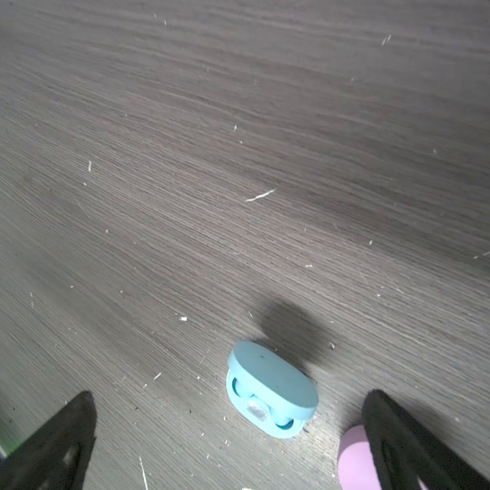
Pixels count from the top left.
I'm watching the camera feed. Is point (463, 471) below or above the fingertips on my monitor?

below

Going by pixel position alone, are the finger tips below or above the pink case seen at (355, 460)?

above

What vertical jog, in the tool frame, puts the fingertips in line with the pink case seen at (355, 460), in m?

down 0.090 m

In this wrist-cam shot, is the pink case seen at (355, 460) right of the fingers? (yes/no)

yes

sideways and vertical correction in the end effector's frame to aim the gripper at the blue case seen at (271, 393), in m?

right 0.020 m and down 0.050 m

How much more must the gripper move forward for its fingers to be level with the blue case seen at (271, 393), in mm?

42 mm

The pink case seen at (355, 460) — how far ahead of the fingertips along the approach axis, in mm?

31 mm

